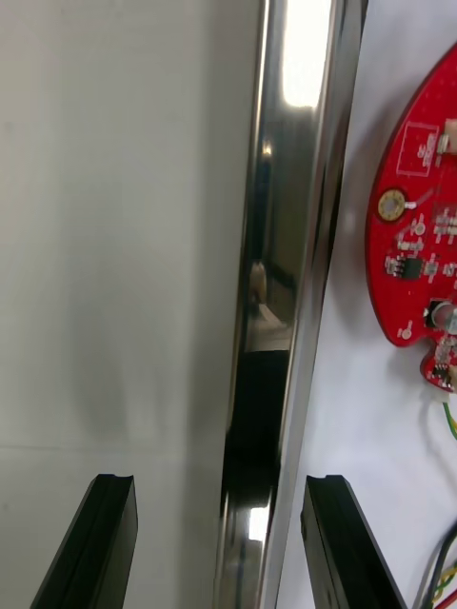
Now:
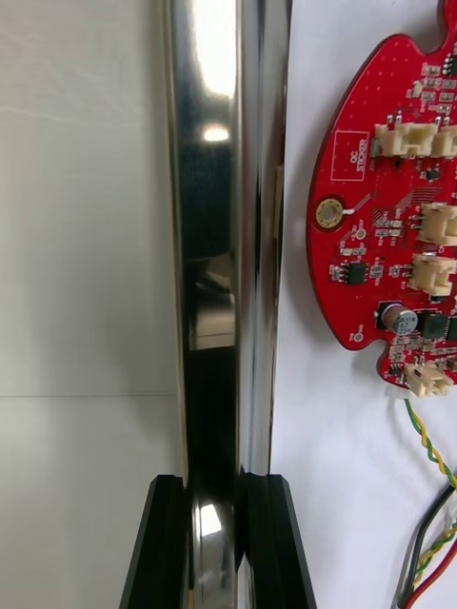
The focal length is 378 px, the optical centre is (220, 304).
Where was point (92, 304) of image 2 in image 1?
out of view
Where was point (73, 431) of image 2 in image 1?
out of view
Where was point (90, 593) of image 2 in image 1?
out of view
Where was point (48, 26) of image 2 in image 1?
out of view
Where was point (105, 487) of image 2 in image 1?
out of view
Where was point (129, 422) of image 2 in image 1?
out of view
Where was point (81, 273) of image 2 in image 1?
out of view
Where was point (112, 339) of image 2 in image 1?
out of view
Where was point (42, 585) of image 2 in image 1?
out of view
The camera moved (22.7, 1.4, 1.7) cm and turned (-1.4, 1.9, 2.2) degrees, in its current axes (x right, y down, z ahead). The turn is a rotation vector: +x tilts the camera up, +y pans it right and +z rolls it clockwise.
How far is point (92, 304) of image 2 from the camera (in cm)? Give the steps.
Match in image 1: out of view, so can't triangulate
Depth by eye ~ 9.6 cm
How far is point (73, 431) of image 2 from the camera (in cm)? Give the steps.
Match in image 1: out of view, so can't triangulate
Depth by eye ~ 11.0 cm
